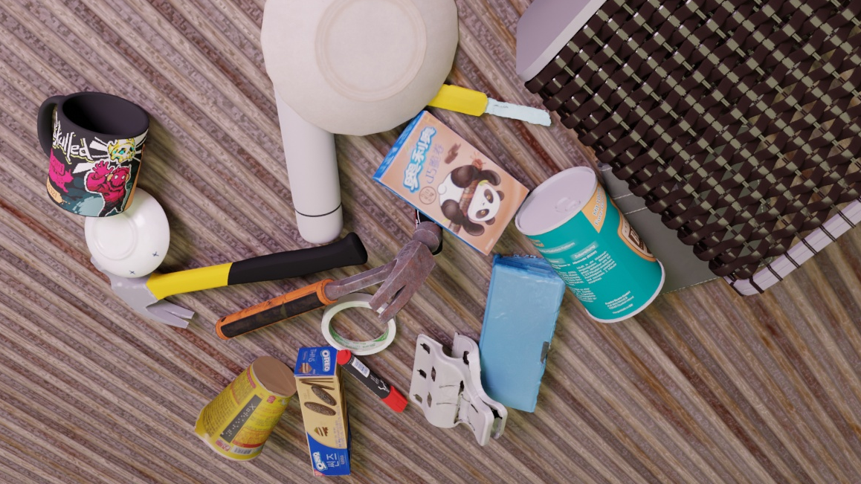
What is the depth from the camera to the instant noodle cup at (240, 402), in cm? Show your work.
Edge pixels: (278, 359), (216, 452)
Actual size across the line of sight ≈ 14.7 cm
Size in the image = √((278 - 216)² + (452 - 359)²) = 112 px
Focal length ≈ 680 px
Distance = focal length × actual size / size in the image = 680 × 14.7 / 112 = 89.2 cm
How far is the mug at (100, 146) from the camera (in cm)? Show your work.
Edge pixels: (93, 92), (93, 216)
Actual size across the line of sight ≈ 12.7 cm
Size in the image = 216 - 92 = 124 px
Distance = focal length × actual size / size in the image = 680 × 12.7 / 124 = 69.6 cm
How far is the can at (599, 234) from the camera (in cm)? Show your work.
Edge pixels: (542, 182), (639, 312)
Actual size across the line of sight ≈ 17.8 cm
Size in the image = √((639 - 542)² + (312 - 182)²) = 162 px
Distance = focal length × actual size / size in the image = 680 × 17.8 / 162 = 74.7 cm
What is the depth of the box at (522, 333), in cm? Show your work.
Edge pixels: (531, 256), (507, 406)
Actual size across the line of sight ≈ 19.6 cm
Size in the image = √((531 - 507)² + (406 - 256)²) = 152 px
Distance = focal length × actual size / size in the image = 680 × 19.6 / 152 = 87.7 cm
